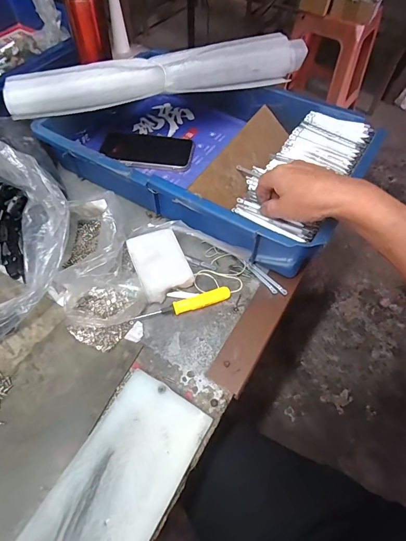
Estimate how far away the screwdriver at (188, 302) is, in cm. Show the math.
Edges: (133, 320), (230, 289)
True span parallel to the image plane ≈ 11.7 cm
Span in the image = √((230 − 133)² + (320 − 289)²) = 102 px
Focal length ≈ 330 px
Depth = focal length × true span / span in the image = 330 × 11.7 / 102 = 37.9 cm
